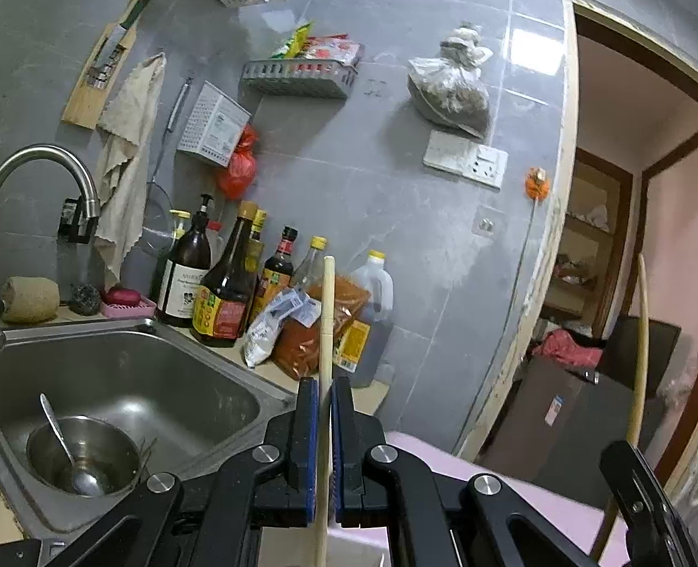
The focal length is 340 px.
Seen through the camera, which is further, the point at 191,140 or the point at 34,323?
the point at 191,140

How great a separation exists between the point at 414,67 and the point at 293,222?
442 mm

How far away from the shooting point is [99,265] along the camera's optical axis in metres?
0.511

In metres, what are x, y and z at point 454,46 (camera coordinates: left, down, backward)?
(-0.238, -0.509, -0.567)

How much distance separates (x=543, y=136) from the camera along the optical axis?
606 millimetres

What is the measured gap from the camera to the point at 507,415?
1351 mm

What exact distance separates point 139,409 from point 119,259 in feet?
0.891

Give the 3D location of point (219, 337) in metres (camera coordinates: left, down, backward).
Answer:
(0.232, 0.096, -0.568)

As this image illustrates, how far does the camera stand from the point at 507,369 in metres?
0.632

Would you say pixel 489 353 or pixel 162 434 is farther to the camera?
pixel 489 353

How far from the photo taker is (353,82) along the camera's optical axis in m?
0.714

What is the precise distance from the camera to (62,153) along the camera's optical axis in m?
0.241

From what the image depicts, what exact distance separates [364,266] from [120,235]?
453 mm

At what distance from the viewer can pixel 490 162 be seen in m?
0.633

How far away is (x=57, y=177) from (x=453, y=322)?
781 mm

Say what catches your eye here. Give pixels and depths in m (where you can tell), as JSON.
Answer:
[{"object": "steel sink", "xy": [125, 365], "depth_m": 0.484}, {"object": "faucet", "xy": [42, 152]}, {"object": "white slotted utensil holder", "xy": [348, 562], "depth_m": 0.110}, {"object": "spoon", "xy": [87, 482], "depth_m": 0.284}, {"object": "pale wooden chopstick", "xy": [327, 315], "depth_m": 0.145}]

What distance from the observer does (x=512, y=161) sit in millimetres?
626

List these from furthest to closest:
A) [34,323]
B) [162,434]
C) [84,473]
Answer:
[162,434]
[34,323]
[84,473]
